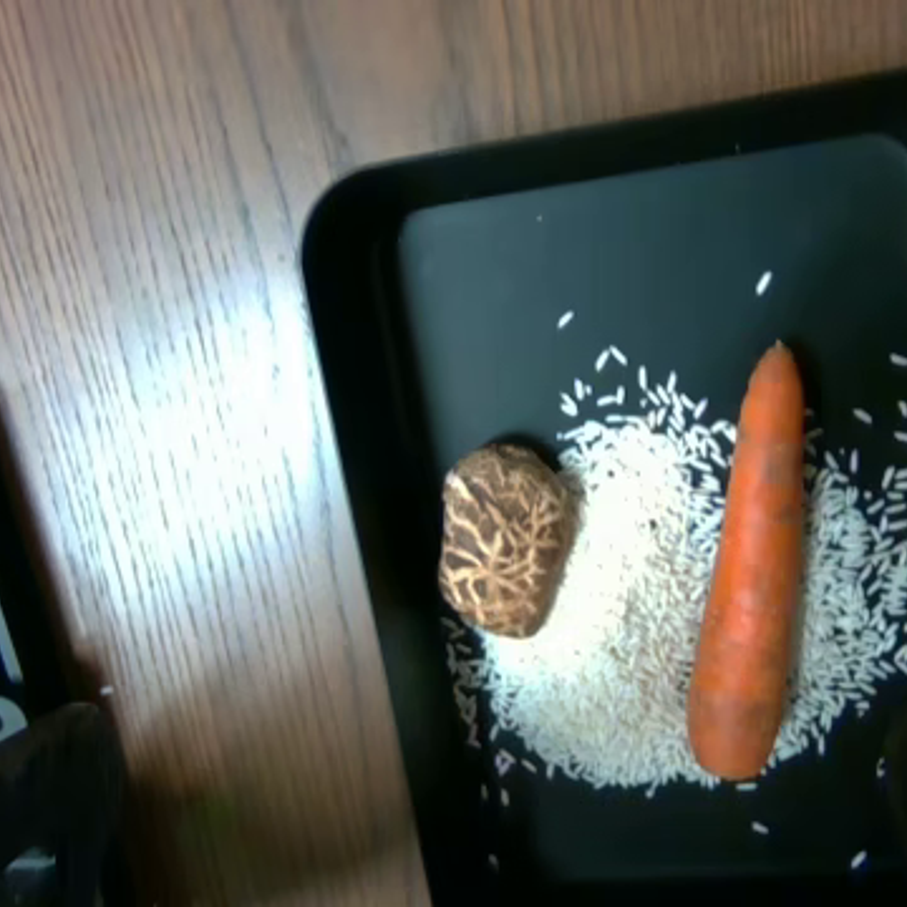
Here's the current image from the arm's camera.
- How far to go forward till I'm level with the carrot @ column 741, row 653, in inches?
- Depth-wise, along the approach, the carrot @ column 741, row 653 lies in front of the fingers by 5.0 in.
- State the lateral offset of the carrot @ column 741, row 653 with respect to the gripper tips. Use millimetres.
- The TCP must translate sideways to align with the carrot @ column 741, row 653, by 73 mm to the right.
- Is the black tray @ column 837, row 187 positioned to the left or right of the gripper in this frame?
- For alignment with the black tray @ column 837, row 187, the direction of travel is right.
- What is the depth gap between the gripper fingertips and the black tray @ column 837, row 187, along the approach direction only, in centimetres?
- The forward distance from the fingertips along the approach axis to the black tray @ column 837, row 187 is 17.7 cm.
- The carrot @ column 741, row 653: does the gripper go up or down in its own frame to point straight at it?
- For pointing at the carrot @ column 741, row 653, the required vertical shift in the gripper's frame is down.
